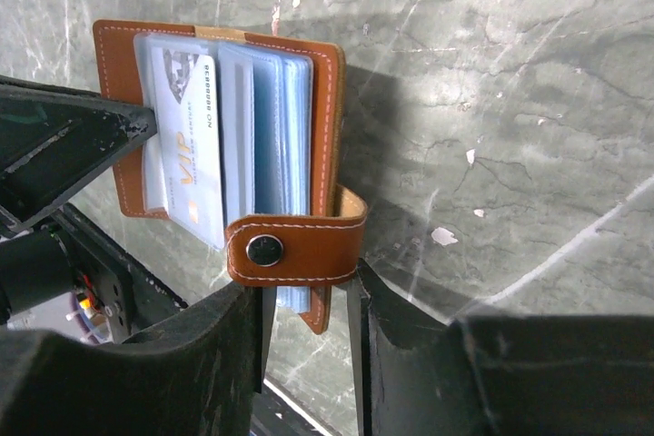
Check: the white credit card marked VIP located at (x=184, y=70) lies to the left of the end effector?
Yes

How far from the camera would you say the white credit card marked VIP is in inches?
6.4

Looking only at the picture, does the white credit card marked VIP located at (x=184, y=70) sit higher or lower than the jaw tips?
Higher

